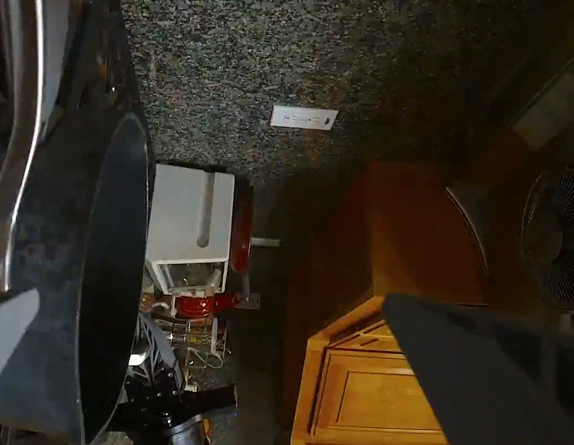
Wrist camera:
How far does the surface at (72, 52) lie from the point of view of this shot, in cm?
Close to 44.9 cm.

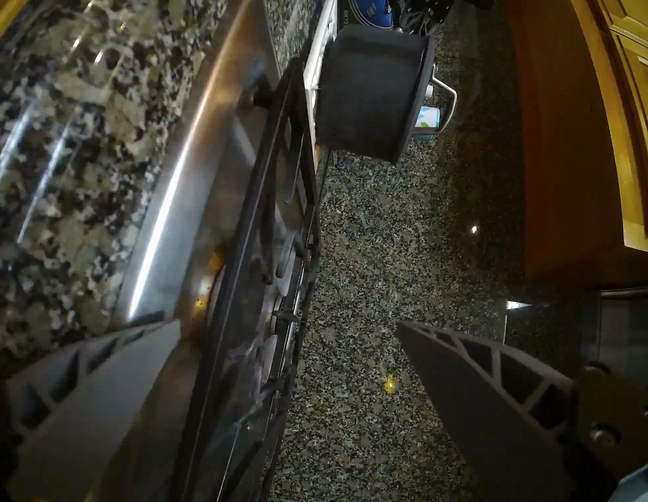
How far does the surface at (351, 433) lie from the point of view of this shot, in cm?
Close to 60.5 cm.

